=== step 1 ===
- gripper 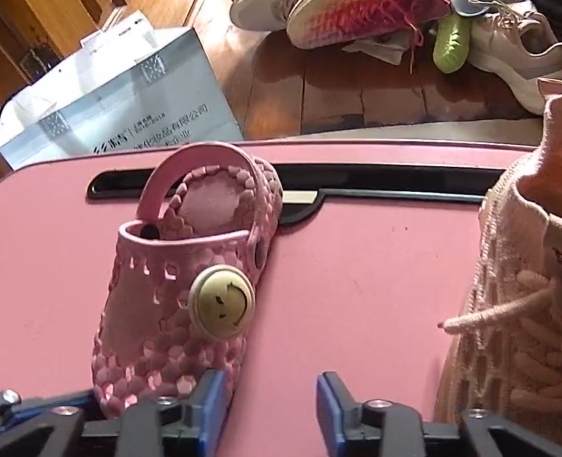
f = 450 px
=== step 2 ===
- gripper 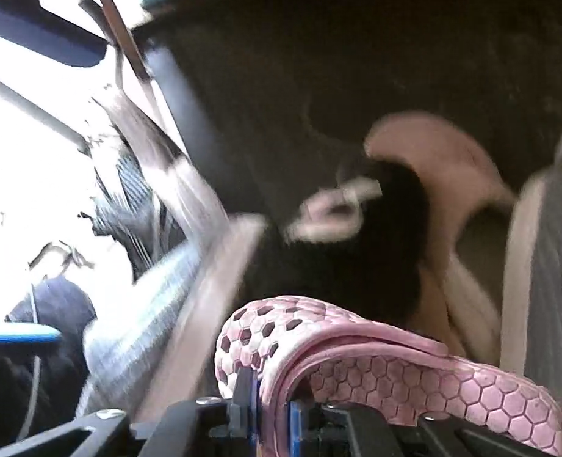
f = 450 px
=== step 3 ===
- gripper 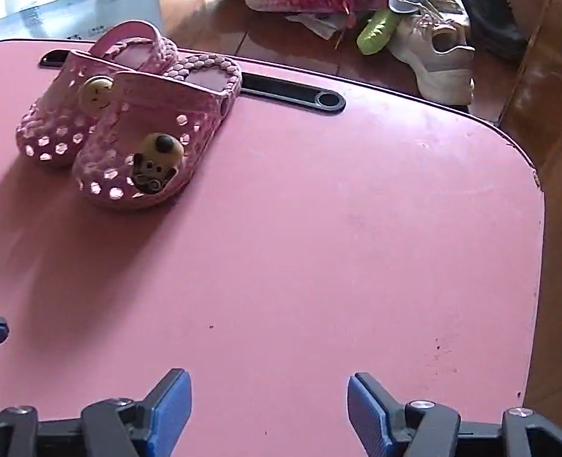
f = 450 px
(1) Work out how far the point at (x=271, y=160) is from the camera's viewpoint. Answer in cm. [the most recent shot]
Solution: 28.9
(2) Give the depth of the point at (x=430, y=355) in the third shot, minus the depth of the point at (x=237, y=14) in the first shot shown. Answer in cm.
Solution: -57.4
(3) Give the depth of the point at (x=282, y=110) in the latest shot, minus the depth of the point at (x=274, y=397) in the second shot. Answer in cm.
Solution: 20.1
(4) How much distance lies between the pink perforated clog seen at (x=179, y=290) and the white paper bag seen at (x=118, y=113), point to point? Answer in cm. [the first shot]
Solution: 28.7
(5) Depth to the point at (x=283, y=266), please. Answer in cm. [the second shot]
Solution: 25.2
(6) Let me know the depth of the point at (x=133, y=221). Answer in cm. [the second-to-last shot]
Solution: 34.4
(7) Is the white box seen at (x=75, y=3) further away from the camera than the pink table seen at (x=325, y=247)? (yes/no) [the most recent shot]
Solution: Yes.
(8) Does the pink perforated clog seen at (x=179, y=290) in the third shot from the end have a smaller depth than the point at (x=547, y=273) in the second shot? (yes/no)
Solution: Yes.
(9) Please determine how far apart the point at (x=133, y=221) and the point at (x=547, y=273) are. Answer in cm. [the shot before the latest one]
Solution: 29.9
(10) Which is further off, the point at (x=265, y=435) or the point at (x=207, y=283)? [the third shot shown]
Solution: point at (x=207, y=283)
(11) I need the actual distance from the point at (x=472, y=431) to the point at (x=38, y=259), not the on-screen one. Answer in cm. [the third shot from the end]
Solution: 28.3
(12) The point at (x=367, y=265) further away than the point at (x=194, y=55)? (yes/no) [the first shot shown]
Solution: No.
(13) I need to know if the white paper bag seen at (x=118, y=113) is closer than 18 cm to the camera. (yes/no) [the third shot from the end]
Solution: No.
